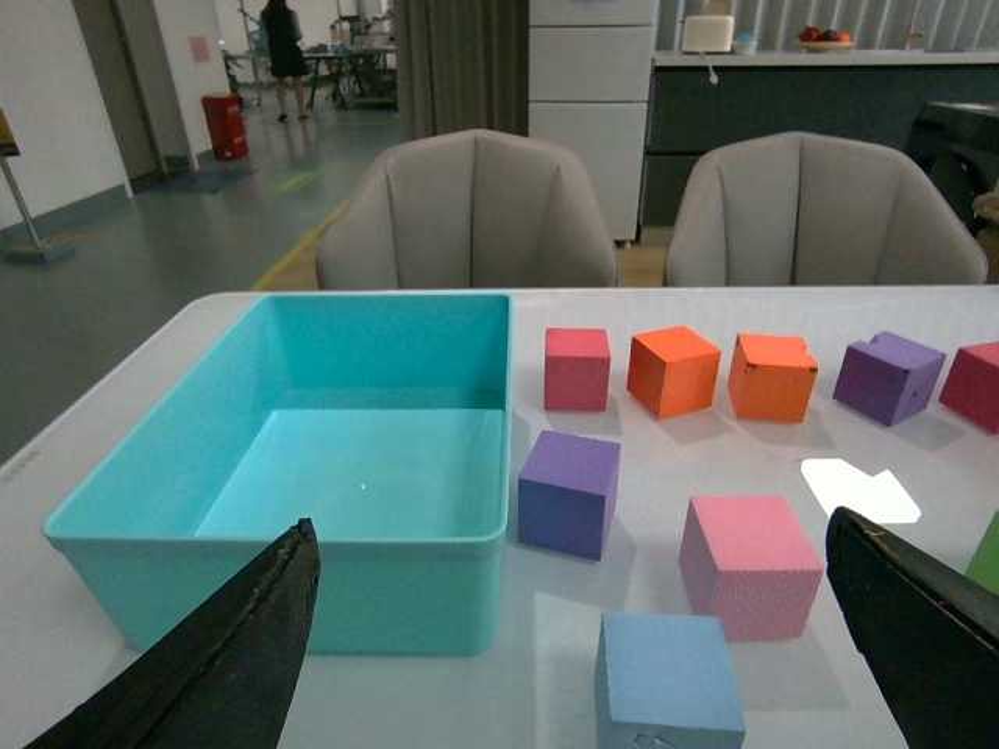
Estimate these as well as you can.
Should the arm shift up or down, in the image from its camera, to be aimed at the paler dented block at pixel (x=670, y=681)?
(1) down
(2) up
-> 1
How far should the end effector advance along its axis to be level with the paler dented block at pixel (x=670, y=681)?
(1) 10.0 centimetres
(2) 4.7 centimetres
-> 1
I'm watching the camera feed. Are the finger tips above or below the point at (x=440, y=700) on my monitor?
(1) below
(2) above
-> 2
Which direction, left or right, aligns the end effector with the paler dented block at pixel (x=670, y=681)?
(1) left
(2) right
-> 2
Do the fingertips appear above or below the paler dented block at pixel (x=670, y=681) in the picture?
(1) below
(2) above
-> 2
